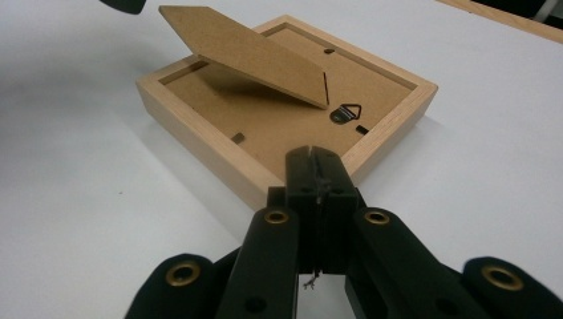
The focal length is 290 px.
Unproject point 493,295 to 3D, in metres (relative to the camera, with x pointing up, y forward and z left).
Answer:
(-0.024, 0.051, -0.038)

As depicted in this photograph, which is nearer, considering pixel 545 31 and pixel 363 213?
pixel 363 213

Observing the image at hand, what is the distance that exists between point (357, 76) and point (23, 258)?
0.187 m

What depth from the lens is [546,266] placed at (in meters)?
0.128

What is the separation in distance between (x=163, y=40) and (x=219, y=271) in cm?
23.4

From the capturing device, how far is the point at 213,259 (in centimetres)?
12.4

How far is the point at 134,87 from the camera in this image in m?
0.200

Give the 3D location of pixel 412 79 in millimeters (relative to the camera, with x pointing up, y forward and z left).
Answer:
(46, 164, -75)

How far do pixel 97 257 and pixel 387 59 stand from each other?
23.5 cm

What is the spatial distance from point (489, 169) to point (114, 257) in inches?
7.80

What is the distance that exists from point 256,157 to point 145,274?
0.068 metres

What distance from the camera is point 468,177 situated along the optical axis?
15.9 cm

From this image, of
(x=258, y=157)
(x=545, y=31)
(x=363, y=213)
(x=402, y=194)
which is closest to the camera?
(x=363, y=213)

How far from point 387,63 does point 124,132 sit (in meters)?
0.164

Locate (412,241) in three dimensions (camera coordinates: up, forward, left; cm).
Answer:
(-1.8, 6.3, -2.9)

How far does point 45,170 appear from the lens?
152mm

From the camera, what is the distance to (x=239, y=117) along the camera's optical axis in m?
0.145

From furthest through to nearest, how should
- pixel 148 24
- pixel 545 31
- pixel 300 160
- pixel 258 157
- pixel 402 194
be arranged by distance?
pixel 545 31
pixel 148 24
pixel 402 194
pixel 258 157
pixel 300 160

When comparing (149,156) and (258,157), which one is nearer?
(258,157)

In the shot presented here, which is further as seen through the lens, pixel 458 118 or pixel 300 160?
pixel 458 118

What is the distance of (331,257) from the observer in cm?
7.9

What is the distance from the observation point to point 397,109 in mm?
148

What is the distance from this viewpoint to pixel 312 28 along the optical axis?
7.84 inches
